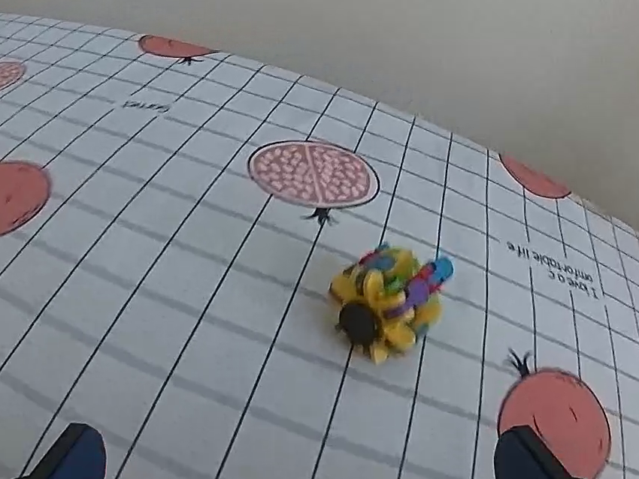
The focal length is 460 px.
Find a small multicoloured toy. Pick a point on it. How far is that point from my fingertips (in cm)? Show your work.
Where the fingertips would meet: at (296, 417), depth ~ 13.1 cm
Small multicoloured toy: at (384, 293), depth ~ 15.6 cm
Forward = object depth - fingertip depth = 15.6 - 13.1 = 2.5 cm
Right of the fingertips ~ 3.0 cm
Down from the fingertips ~ -3.6 cm
Total distance = sqrt(forward**2 + right**2 + down**2) = sqrt(2.5**2 + 3.0**2 + (-3.6)**2) = 5.3 cm
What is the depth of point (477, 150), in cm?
30.3
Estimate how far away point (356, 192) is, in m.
0.242
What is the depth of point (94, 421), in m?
0.141
